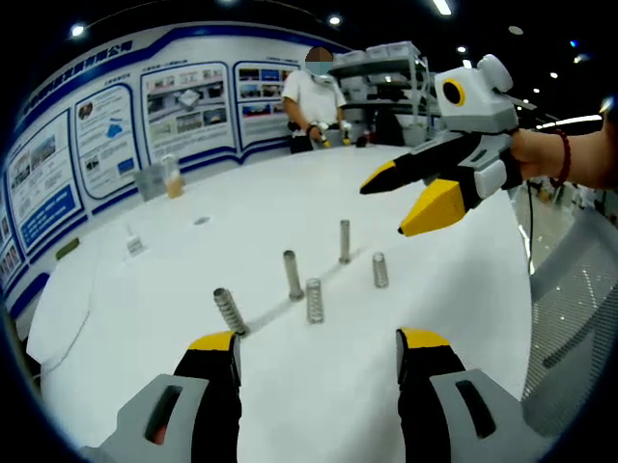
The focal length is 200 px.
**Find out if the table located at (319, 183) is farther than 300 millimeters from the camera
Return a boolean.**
True

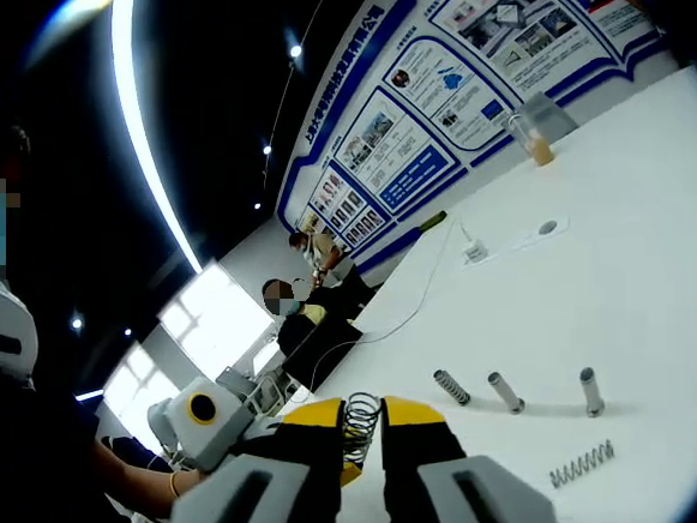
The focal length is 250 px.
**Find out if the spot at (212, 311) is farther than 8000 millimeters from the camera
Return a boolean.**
False

